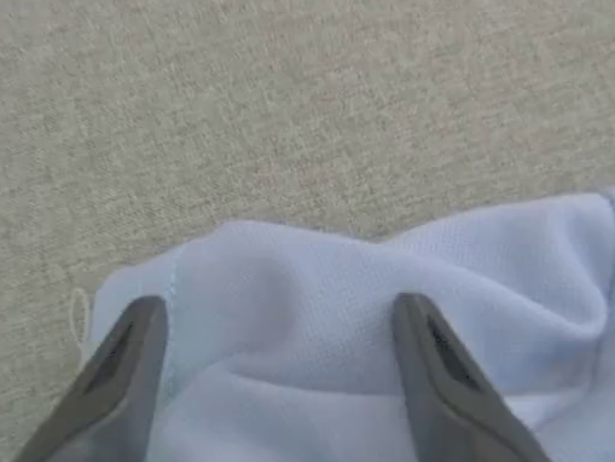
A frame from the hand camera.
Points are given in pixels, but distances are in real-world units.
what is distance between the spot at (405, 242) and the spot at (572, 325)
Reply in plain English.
Roughly 3.8 centimetres in a straight line.
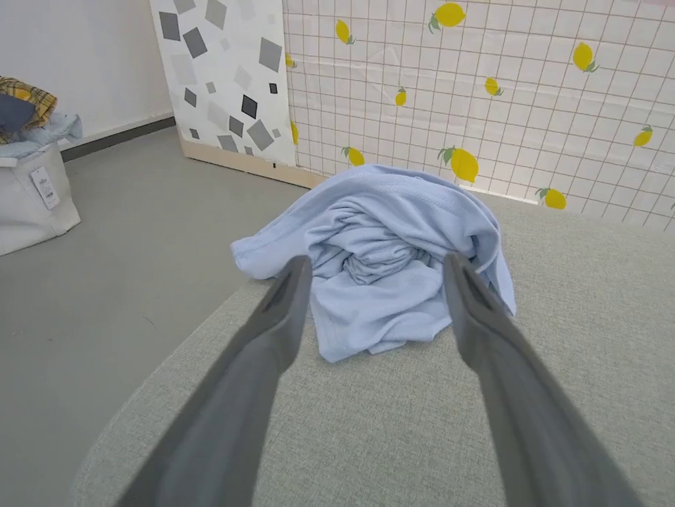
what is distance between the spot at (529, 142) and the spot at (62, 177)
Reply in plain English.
Roughly 133.0 centimetres in a straight line.
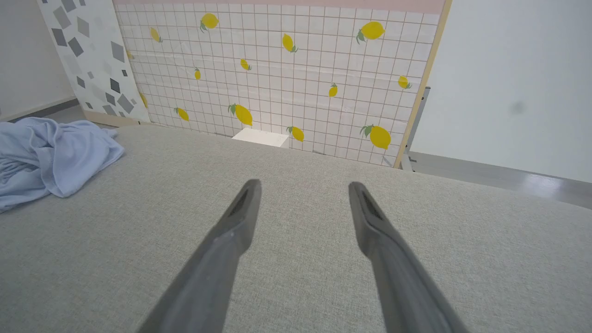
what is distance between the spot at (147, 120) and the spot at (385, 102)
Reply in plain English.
Roughly 120.6 centimetres in a straight line.
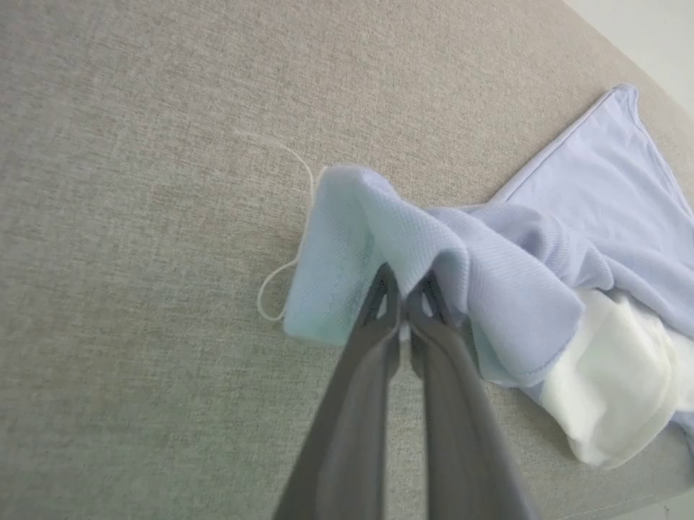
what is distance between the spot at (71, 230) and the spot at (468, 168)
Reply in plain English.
Roughly 18.4 centimetres in a straight line.
